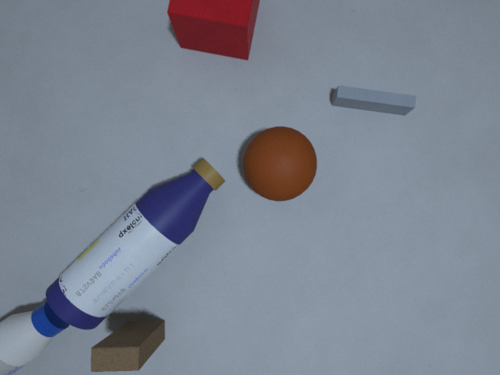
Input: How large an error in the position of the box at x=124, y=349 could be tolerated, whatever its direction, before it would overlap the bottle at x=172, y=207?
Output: ~0.015 m
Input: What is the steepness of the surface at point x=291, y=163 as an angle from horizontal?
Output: ~17 deg
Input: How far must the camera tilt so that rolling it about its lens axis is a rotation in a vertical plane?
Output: ~82 deg
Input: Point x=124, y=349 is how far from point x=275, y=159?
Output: ~0.185 m
